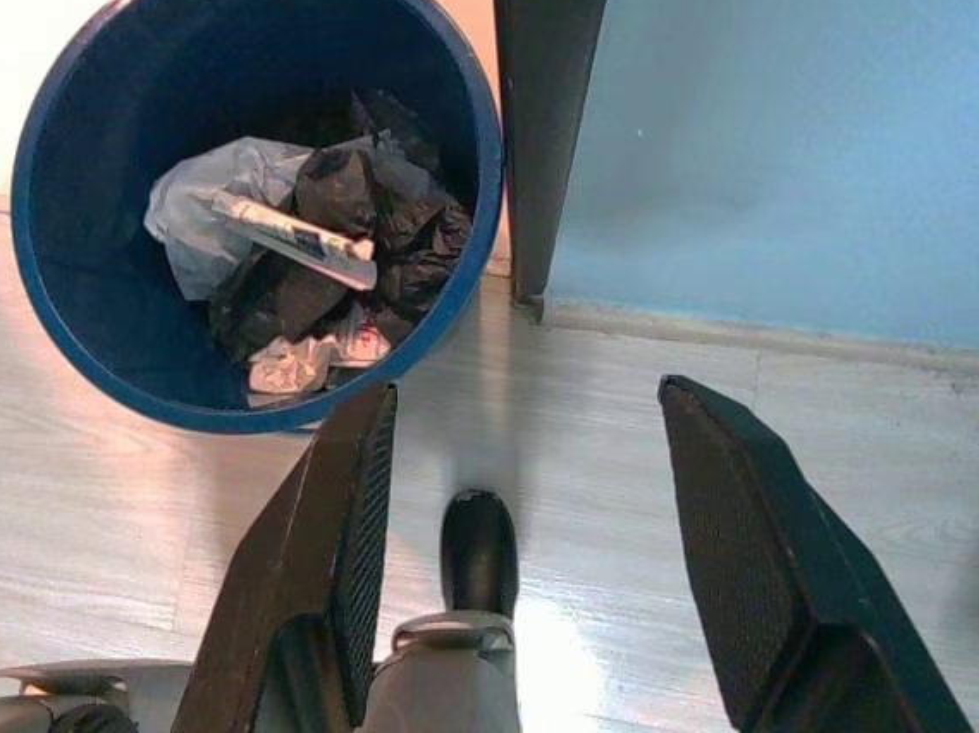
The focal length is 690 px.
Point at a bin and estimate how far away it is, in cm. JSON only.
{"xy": [240, 31], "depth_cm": 47.8}
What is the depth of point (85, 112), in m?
0.442
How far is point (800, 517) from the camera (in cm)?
7.4
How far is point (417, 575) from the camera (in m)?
0.620
